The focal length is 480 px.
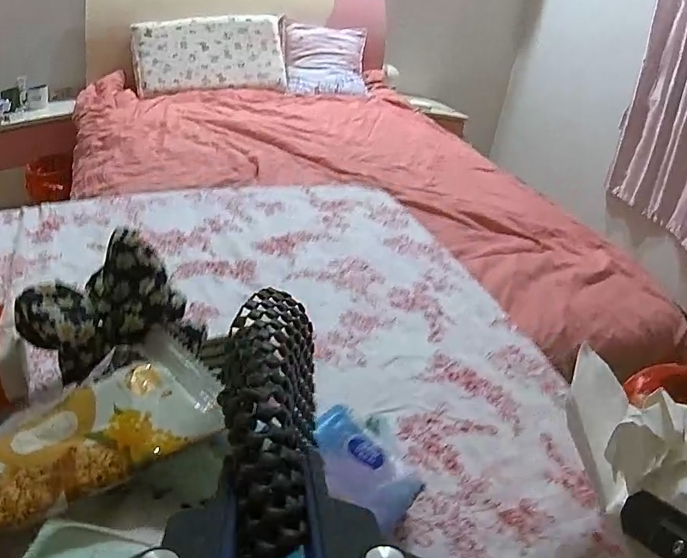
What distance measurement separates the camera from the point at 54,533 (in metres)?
0.126

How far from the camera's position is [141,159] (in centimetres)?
115.8

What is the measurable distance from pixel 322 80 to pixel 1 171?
1453 millimetres

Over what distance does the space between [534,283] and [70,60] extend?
204.3 centimetres

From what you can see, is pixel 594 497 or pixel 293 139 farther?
pixel 293 139

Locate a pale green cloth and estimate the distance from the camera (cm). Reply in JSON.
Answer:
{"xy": [59, 549], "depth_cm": 12.4}

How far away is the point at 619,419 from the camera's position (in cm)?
18.0

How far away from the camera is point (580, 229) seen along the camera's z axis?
4.426 feet

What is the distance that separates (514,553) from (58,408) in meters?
0.211

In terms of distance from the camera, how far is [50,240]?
322 millimetres

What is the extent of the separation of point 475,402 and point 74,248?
30.0cm

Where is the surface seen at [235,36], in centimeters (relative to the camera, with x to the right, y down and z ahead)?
(-42.7, -108.3, 187.0)

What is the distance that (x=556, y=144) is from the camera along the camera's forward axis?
272.4cm

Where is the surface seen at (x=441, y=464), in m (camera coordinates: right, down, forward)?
(0.051, 0.090, 0.221)

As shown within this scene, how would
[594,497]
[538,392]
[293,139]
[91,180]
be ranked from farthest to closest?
1. [293,139]
2. [91,180]
3. [538,392]
4. [594,497]

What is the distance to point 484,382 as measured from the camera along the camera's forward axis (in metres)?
0.280

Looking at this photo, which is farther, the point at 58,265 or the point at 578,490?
the point at 58,265

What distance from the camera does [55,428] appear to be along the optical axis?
0.151 m
